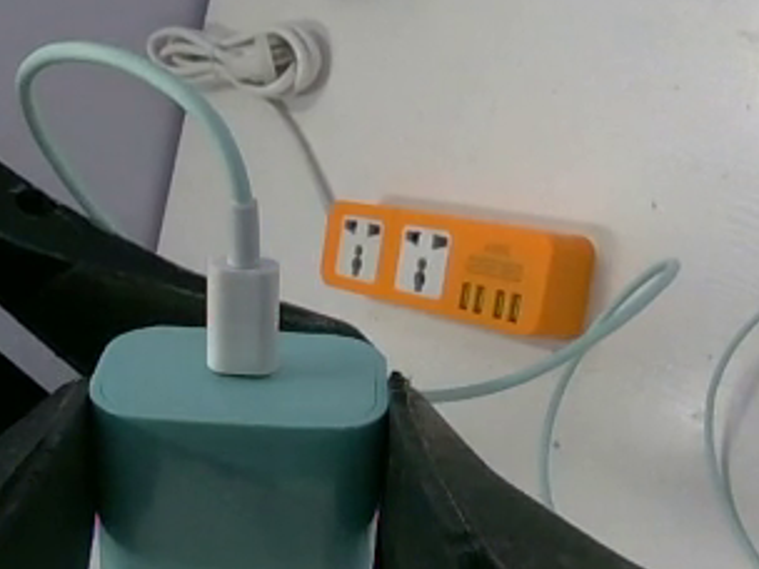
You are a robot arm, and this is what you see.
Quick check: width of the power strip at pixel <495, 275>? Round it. 2 inches
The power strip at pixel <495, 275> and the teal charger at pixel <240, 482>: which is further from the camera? the power strip
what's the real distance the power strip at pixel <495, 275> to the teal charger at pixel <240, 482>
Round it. 13 inches
